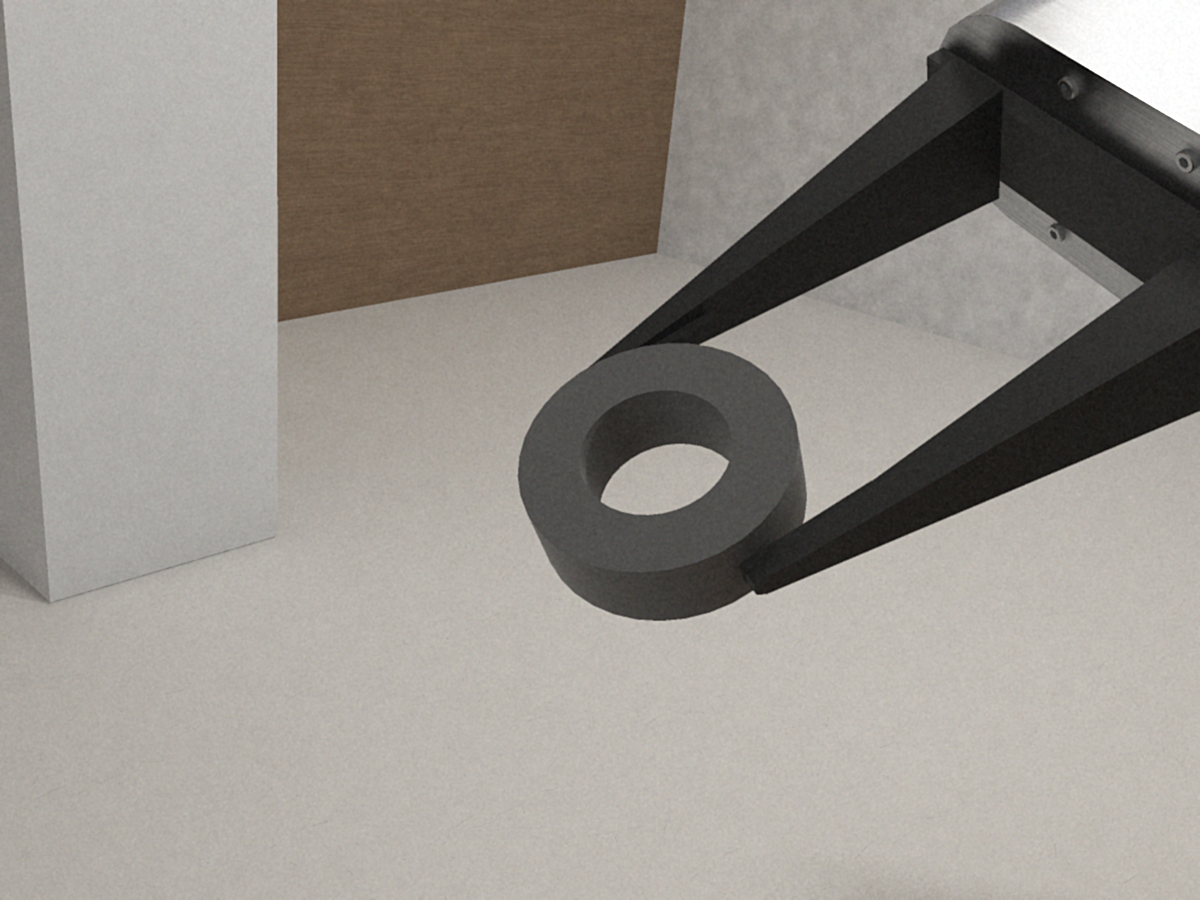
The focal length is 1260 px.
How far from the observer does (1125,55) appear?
0.270 metres

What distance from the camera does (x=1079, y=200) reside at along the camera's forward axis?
288 mm

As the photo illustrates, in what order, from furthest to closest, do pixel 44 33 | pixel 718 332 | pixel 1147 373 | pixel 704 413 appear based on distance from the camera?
pixel 44 33, pixel 718 332, pixel 704 413, pixel 1147 373

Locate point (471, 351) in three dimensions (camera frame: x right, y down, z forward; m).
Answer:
(-0.311, -0.239, 3.046)

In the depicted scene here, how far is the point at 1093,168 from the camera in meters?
0.277

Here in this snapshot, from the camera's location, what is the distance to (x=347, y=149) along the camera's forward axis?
3103 mm

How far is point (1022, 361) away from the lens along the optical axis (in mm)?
3426

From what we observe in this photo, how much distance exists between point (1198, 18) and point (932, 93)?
0.189 feet

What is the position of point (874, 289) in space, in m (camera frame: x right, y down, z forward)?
(0.806, -0.471, 3.690)

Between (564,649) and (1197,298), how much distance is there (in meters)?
1.621

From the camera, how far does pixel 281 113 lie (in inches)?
115.26

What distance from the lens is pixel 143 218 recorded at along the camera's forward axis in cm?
170.9

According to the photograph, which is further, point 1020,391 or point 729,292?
point 729,292

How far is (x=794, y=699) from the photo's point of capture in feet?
5.780

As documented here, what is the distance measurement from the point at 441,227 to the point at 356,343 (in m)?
0.557

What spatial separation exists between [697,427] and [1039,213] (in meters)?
0.112

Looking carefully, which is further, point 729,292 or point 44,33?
point 44,33

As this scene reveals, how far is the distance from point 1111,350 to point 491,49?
10.839ft

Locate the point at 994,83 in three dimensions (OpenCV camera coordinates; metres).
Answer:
(0.094, -0.088, 0.301)

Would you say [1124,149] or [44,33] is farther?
[44,33]

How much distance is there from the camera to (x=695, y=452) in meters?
2.582

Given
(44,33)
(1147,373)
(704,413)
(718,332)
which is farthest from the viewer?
(44,33)

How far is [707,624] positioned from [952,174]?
5.469 ft
